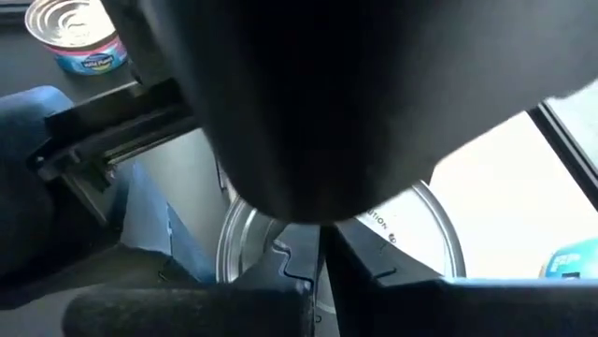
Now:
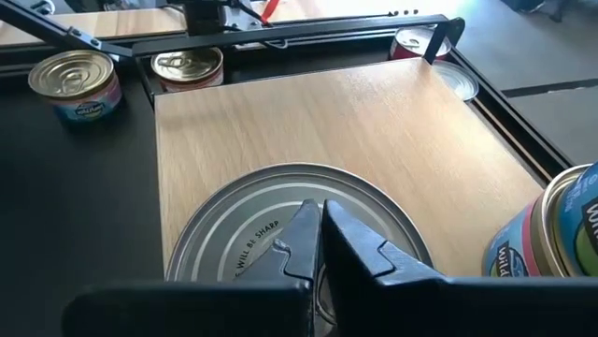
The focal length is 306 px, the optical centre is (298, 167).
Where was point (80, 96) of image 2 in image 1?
[88, 48]
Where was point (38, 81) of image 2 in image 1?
[36, 23]
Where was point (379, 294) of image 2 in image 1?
on the gripper
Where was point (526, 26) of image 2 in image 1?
out of view
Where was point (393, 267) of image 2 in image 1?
on the gripper
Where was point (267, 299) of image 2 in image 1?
on the gripper
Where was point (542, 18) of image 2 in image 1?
out of view
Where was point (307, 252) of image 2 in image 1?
on the gripper
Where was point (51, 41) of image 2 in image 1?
out of view
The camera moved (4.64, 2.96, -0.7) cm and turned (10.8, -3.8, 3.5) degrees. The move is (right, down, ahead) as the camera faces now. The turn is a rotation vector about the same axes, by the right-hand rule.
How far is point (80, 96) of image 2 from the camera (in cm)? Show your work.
Same point in image 1: (88, 48)
Lens distortion: small
Corrected for the turn = (88, 48) rotated by (-10.8, 3.8, -3.5) degrees = (121, 125)
Parallax in x = 121 − 80 = 41 px
Pixels from centre = 121 − 298 = -177 px
Depth = (focal length × move right − pixels from centre × move ahead) / parallax = (306 × 4.64 − (-177) × (-0.7)) / 41 = (1419.84 − 123.9) / 41 = 1295.94 / 41 = 31.6 cm
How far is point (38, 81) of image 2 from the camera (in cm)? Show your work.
Same point in image 1: (36, 23)
Lens distortion: small
Corrected for the turn = (36, 23) rotated by (-10.8, 3.8, -3.5) degrees = (78, 107)
Parallax in x = 78 − 38 = 40 px
Pixels from centre = 78 − 298 = -220 px
Depth = (focal length × move right − pixels from centre × move ahead) / parallax = (306 × 4.64 − (-220) × (-0.7)) / 40 = (1419.84 − 154) / 40 = 1265.84 / 40 = 31.6 cm
